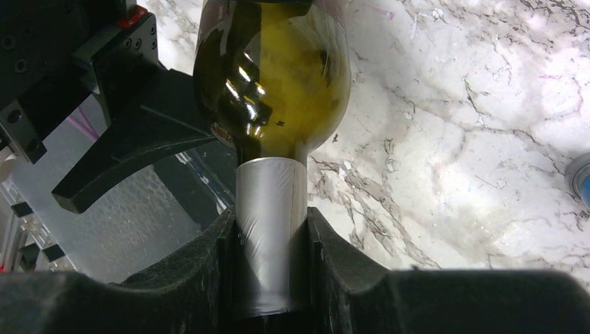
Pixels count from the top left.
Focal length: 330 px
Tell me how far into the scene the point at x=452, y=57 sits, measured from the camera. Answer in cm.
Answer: roughly 23.7 centimeters
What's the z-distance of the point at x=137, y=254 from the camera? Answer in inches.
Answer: roughly 20.1 inches
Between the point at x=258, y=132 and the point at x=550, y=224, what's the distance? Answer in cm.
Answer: roughly 22.9 centimeters
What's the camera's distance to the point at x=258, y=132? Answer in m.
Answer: roughly 0.129 meters
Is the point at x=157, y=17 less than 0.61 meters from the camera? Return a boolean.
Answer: true
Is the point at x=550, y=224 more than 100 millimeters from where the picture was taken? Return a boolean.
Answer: true
